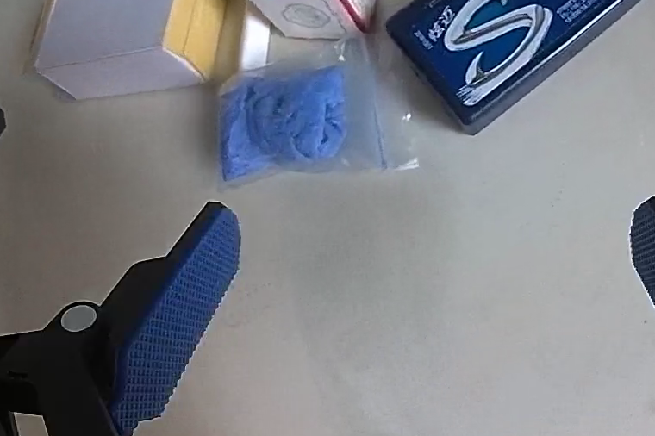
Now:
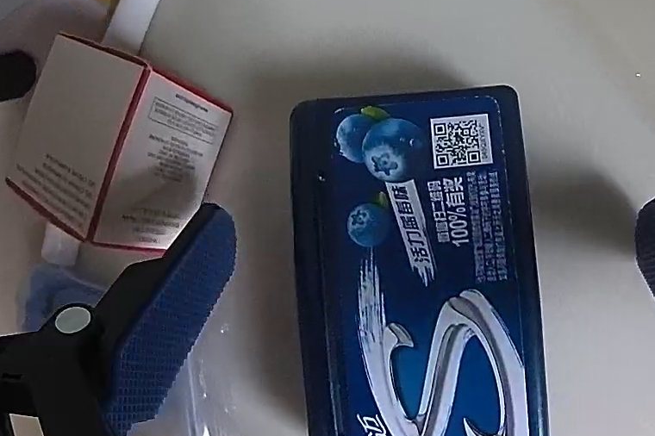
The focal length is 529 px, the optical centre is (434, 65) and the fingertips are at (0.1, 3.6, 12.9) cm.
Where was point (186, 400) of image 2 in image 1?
[368, 135]
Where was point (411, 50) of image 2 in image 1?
out of view
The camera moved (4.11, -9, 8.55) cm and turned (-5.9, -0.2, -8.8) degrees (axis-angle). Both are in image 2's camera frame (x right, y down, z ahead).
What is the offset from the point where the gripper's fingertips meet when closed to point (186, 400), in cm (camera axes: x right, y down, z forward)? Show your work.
Same point in image 1: (368, 135)
Lens distortion: too large to triangulate
Estimated depth ≈ 11.5 cm
Right of the camera ≈ -7.0 cm
Down from the camera ≈ 9.5 cm
From the fingertips = (right, down, depth) - fingertips = (-7.0, 9.5, 11.5) - (0.1, 3.6, 12.9) = (-7.1, 5.9, -1.4) cm
Would the fingertips close on that exact spot? no
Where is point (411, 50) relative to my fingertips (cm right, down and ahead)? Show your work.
Same point in image 1: out of view, so can't triangulate
Estimated depth ≈ 13.9 cm
Right of the camera = (x - centre x) · depth / focal length = (411 - 434) · 13.9 / 529 = -0.6 cm
Down from the camera = (y - centre y) · depth / focal length = (50 - 65) · 13.9 / 529 = -0.4 cm
From the fingertips = (right, down, depth) - fingertips = (-0.6, -0.4, 13.9) - (0.1, 3.6, 12.9) = (-0.7, -4.0, 1.0) cm
Would the fingertips close on that exact spot? no
